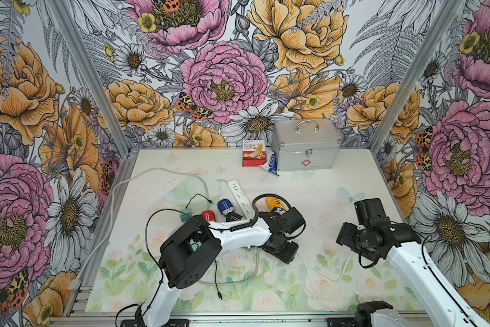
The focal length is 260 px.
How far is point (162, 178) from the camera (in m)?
1.14
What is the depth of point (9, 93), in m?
0.64
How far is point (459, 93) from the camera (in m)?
0.79
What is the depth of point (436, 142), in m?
0.88
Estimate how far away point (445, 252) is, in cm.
85.4
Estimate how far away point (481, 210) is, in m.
0.72
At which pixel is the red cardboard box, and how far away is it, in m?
(254, 153), 1.171 m
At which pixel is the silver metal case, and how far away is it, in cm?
(300, 144), 106.2 cm
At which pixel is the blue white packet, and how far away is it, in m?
(270, 165), 1.121 m
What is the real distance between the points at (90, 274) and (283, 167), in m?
0.84
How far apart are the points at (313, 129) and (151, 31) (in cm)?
70.8
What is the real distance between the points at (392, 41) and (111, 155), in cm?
119.0
